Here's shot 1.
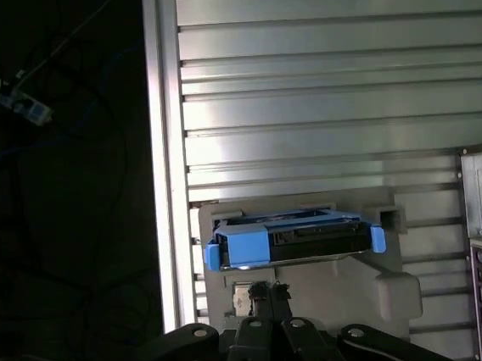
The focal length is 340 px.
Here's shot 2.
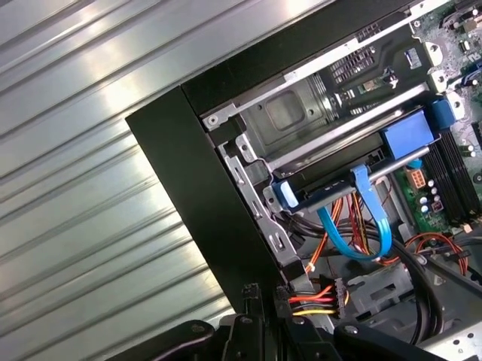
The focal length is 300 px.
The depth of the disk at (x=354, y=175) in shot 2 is 17 cm.
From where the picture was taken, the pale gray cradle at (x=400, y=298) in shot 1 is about 23 cm away.
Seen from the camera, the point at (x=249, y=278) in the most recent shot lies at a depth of 18 cm.
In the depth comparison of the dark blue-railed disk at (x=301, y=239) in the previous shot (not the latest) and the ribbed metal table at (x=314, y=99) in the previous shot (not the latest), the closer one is the dark blue-railed disk.
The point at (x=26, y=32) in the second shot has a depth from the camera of 32 cm.
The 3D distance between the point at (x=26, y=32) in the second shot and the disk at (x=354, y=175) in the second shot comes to 36 cm.
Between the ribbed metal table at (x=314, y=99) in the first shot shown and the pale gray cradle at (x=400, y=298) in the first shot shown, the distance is 23 cm.
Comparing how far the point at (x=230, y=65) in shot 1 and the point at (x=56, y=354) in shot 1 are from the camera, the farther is the point at (x=56, y=354) in shot 1.
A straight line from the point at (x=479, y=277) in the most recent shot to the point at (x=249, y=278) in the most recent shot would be 34 cm long.
